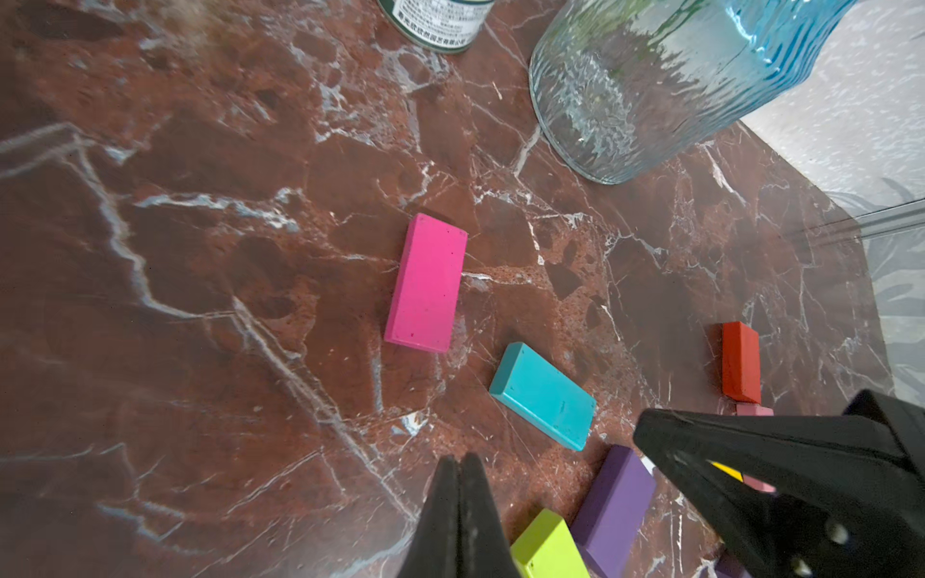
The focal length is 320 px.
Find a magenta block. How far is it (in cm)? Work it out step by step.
Position in the image: (422, 311)
Opposite edges: (415, 347), (442, 222)
Size in the image = √((442 - 415)² + (347 - 222)²) = 128 px
Physical size ≈ 6.0 cm
Depth = focal length · physical size / size in the image = 320 · 6.0 / 128 = 15.0 cm
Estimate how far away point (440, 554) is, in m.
0.061
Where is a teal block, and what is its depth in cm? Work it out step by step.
Position in the image: (531, 386)
Opposite edges: (500, 364), (589, 427)
Size in the image = √((589 - 500)² + (427 - 364)²) = 109 px
Physical size ≈ 6.3 cm
Depth = focal length · physical size / size in the image = 320 · 6.3 / 109 = 18.5 cm
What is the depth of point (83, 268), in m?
0.113
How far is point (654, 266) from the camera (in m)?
0.264
